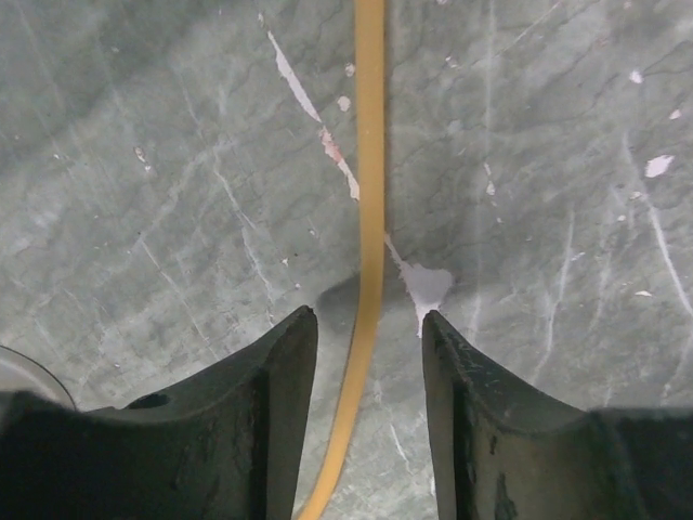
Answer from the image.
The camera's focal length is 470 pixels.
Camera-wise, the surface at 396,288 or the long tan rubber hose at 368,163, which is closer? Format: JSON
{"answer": "long tan rubber hose at 368,163"}
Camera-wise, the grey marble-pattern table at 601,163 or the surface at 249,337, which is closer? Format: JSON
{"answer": "grey marble-pattern table at 601,163"}
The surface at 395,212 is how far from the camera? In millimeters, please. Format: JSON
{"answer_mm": 143}
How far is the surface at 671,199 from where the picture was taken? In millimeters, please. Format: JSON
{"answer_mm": 139}
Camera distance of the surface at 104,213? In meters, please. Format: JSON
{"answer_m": 0.145}
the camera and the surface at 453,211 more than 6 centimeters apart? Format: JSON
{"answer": true}
